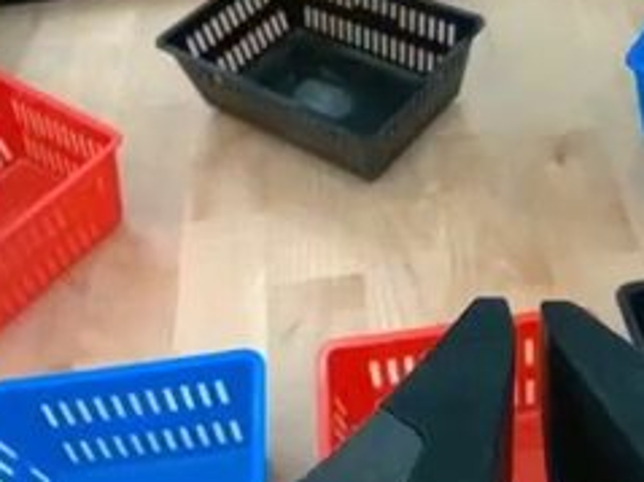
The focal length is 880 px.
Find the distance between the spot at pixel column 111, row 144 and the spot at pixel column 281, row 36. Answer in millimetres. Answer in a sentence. The spot at pixel column 111, row 144 and the spot at pixel column 281, row 36 are 166mm apart.
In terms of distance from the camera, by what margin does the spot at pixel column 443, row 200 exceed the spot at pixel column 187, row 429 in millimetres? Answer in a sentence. The spot at pixel column 443, row 200 sits deeper in the scene than the spot at pixel column 187, row 429, by 83mm.
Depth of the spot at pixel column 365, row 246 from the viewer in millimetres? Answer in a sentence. Seen from the camera, the spot at pixel column 365, row 246 lies at a depth of 453mm.
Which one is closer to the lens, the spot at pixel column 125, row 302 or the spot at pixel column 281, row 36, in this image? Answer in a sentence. Depth-wise, of the spot at pixel column 125, row 302 and the spot at pixel column 281, row 36, the nearer is the spot at pixel column 125, row 302.
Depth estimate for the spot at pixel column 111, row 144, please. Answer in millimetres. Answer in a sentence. Looking through the camera, the spot at pixel column 111, row 144 is about 447mm away.
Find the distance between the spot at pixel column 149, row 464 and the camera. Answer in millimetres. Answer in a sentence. The distance from the camera to the spot at pixel column 149, row 464 is 392mm.
